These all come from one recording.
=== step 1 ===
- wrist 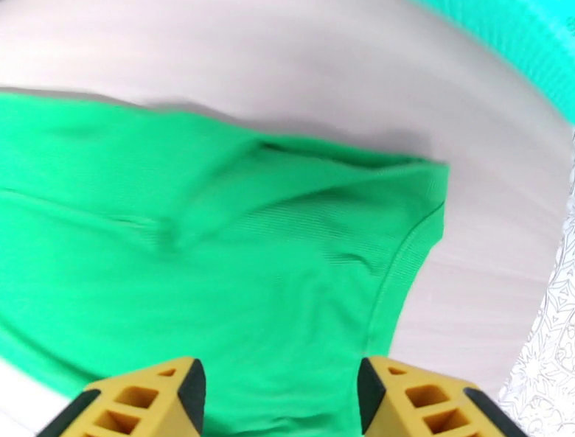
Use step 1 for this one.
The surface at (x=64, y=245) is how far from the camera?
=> 17 cm
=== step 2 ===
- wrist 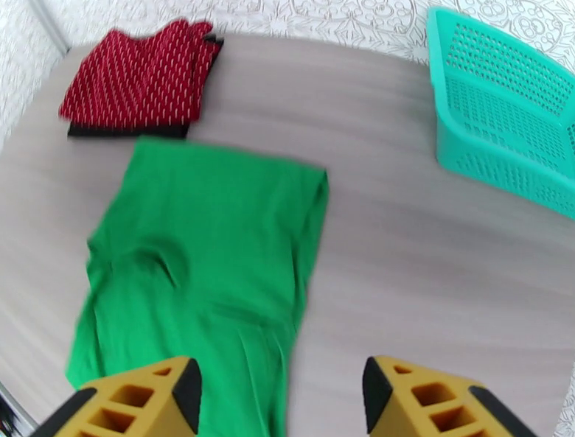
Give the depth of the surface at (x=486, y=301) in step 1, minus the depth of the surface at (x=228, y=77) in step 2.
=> -18 cm
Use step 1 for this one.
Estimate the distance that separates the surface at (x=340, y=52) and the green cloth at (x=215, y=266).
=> 16 cm
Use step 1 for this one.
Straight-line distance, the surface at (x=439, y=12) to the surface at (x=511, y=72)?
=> 9 cm
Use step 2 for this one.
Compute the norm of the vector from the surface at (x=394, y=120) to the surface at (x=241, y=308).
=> 29 cm
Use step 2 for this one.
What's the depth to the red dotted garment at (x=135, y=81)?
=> 37 cm
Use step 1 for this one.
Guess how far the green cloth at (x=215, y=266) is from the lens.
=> 19 cm
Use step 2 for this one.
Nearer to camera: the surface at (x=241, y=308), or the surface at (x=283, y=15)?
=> the surface at (x=241, y=308)
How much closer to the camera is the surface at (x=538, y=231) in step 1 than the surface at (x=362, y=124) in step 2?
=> 14 cm
